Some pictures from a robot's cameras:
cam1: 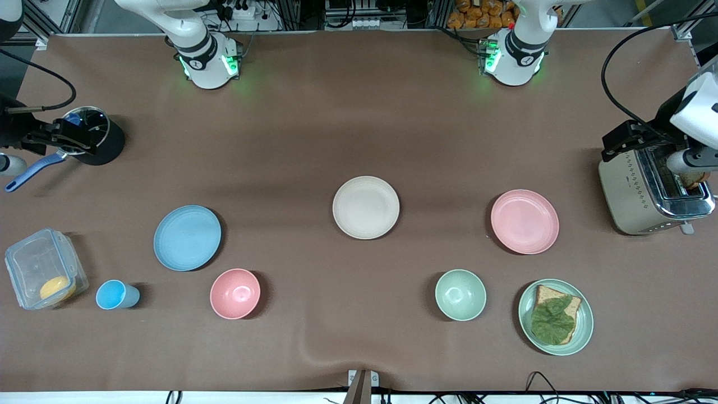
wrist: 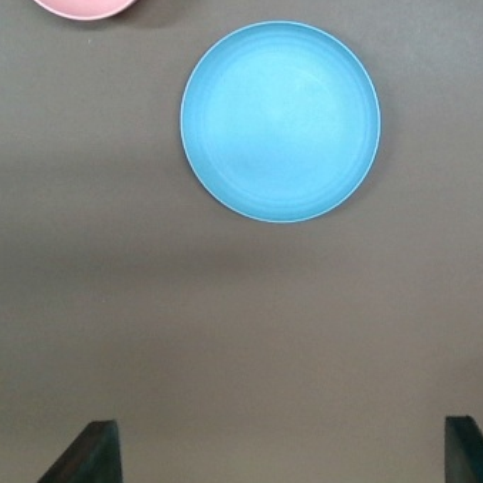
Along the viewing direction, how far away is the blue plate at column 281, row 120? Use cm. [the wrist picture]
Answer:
Close to 56.6 cm.
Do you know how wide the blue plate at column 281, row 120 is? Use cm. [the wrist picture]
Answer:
Around 20.2 cm across.
